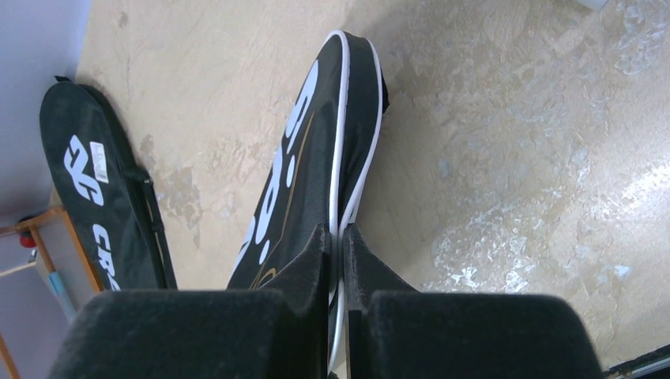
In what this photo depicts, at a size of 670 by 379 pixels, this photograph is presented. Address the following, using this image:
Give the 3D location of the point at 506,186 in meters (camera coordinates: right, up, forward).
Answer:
(0.132, 0.007, 0.272)

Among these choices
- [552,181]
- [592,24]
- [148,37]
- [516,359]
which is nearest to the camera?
[516,359]

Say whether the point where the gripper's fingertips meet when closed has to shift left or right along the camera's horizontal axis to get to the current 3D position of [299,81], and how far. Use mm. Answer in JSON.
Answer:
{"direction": "left", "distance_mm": 40}

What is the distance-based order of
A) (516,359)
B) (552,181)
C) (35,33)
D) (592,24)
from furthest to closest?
(35,33) → (552,181) → (592,24) → (516,359)

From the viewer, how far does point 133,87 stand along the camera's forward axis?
46.4 cm

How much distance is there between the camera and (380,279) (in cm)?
8.5

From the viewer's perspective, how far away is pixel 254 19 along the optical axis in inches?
13.60

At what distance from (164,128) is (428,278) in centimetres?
38.2

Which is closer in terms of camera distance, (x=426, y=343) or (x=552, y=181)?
(x=426, y=343)

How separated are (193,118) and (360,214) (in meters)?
0.25

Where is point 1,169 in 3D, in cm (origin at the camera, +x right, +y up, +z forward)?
(-58.4, 4.5, 58.2)

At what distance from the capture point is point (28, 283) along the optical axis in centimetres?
78.5

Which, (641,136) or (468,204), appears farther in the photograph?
(468,204)

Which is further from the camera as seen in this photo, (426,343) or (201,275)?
(201,275)

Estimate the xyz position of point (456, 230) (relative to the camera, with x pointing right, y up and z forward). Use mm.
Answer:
(101, -31, 301)

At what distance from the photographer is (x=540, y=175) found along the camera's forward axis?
10.19 inches

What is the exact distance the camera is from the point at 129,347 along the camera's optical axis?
31 mm

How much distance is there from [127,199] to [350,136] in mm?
480

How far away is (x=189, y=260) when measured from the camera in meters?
0.50

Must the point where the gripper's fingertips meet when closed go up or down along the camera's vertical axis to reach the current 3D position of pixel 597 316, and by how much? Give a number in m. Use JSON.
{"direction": "down", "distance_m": 0.079}

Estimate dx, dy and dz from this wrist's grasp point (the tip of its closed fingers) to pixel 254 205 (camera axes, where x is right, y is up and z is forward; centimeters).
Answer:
(-10.2, 0.3, 25.9)

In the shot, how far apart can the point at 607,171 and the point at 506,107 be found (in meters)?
0.08

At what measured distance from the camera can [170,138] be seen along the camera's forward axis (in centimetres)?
45.3

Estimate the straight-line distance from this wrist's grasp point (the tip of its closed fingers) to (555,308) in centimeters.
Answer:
11.9

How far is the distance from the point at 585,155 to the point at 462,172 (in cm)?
8.6

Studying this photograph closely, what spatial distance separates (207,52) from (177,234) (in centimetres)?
26.0

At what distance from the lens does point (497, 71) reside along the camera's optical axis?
0.839 ft
